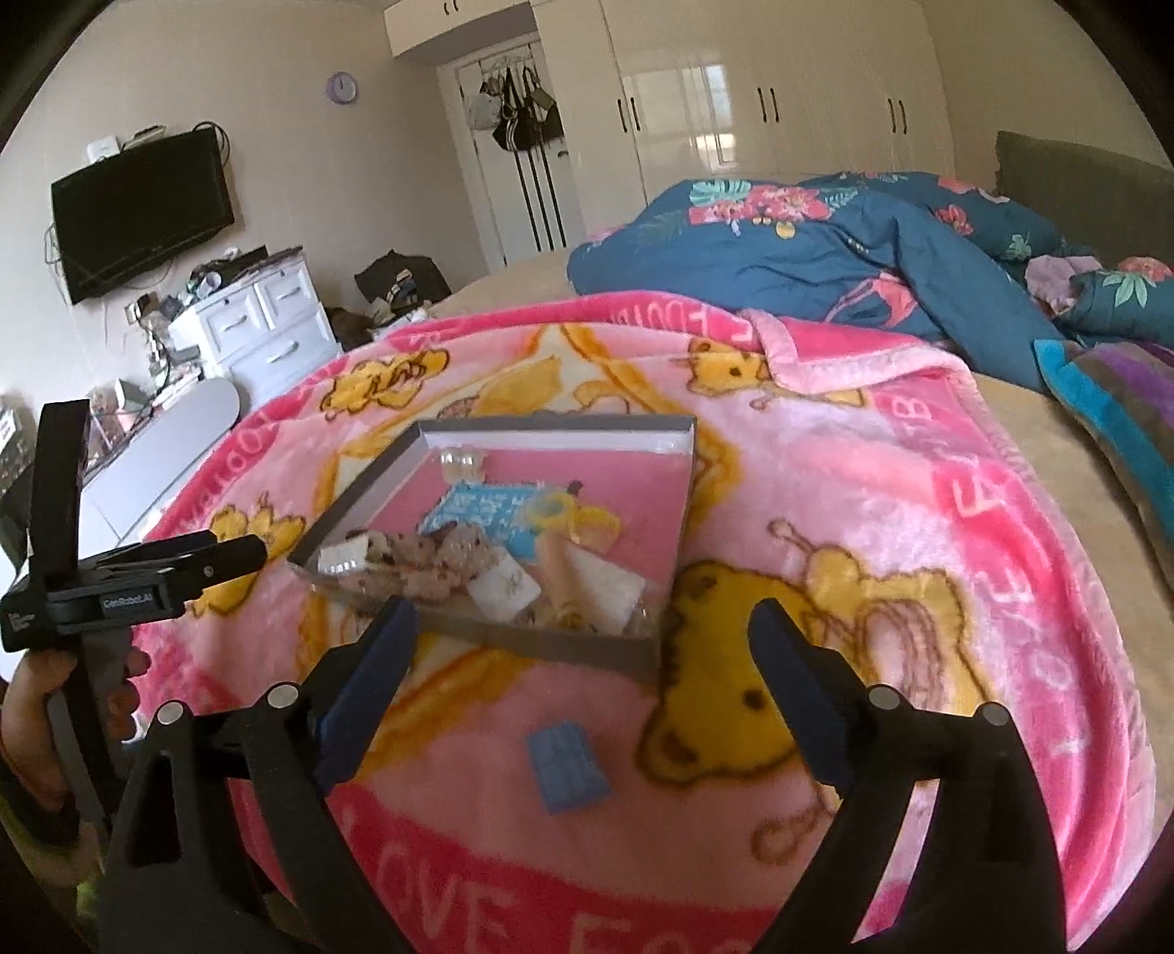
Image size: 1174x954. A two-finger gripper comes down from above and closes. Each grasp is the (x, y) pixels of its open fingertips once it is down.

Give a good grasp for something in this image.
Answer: [[522, 787], [620, 754]]

